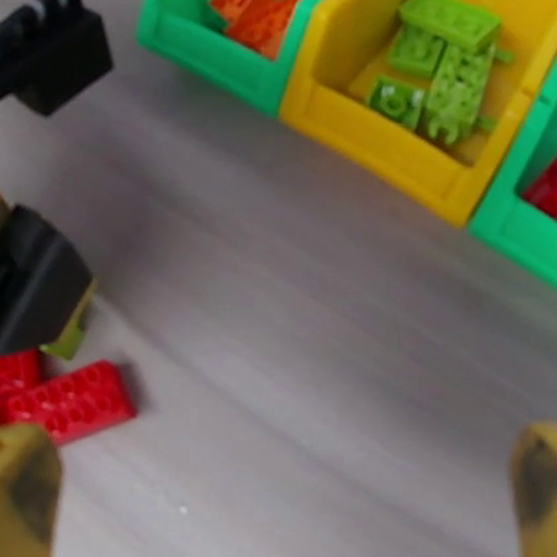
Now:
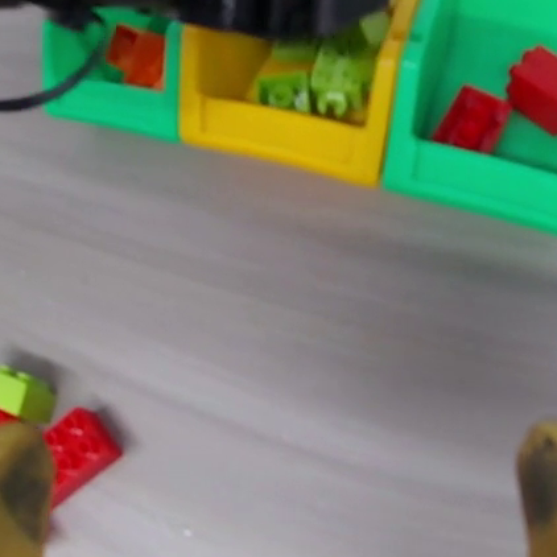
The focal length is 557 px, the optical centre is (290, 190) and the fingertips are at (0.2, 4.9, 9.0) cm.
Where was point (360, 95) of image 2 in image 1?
[470, 130]
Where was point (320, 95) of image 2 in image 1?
[433, 118]
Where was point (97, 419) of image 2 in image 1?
[118, 374]
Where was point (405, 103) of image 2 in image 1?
[517, 160]
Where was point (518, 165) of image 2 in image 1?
out of view
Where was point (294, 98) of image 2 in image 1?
[406, 112]
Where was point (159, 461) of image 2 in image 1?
[172, 430]
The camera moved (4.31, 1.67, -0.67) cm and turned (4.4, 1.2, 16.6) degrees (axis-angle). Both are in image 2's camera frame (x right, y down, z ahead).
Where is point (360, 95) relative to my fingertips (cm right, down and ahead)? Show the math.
In image 1: (470, 130)
Lens distortion: small
Corrected for the turn = (470, 130) rotated by (-4.4, -1.2, -16.6) degrees = (438, 126)
Parallax in x = 438 - 360 = 78 px
Pixels from centre = 438 - 290 = 148 px
Depth = (focal length * move right - pixels from centre * move ahead) / parallax = (557 * 4.31 - 148 * (-0.67)) / 78 = (2400.67 - (-99.16)) / 78 = 2499.83 / 78 = 32.0 cm
Right of the camera = (x - centre x) * depth / focal length = (360 - 290) * 32.0 / 557 = 4.0 cm
Down from the camera = (y - centre y) * depth / focal length = (95 - 190) * 32.0 / 557 = -5.5 cm
From the fingertips = (right, down, depth) - fingertips = (4.0, -5.5, 32.0) - (0.2, 4.9, 9.0) = (3.8, -10.4, 23.0) cm
Is that point where the fingertips would close? no
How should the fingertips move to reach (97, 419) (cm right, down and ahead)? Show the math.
In image 1: (118, 374)
Lens distortion: too large to triangulate
Estimated depth: about 26.4 cm
Right of the camera: about -10.4 cm
Down from the camera: about 12.3 cm
From the fingertips = (right, down, depth) - fingertips = (-10.4, 12.3, 26.4) - (0.2, 4.9, 9.0) = (-10.6, 7.4, 17.4) cm
Is that point where the fingertips would close? no
